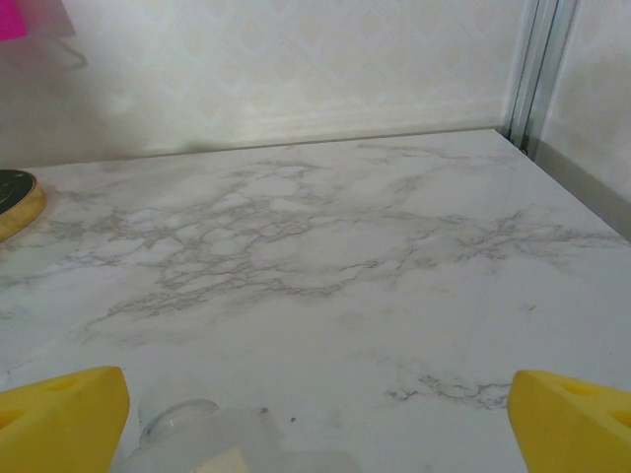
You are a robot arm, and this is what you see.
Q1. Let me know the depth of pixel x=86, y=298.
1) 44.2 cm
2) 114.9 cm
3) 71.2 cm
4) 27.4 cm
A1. 4) 27.4 cm

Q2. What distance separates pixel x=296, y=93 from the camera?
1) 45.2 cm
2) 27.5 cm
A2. 1) 45.2 cm

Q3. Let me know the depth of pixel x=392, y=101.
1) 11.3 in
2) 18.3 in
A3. 2) 18.3 in

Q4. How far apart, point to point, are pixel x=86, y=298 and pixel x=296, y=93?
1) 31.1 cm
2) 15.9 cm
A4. 1) 31.1 cm

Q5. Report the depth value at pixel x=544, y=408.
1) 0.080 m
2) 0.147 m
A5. 1) 0.080 m

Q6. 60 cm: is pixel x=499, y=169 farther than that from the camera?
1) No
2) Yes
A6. 1) No

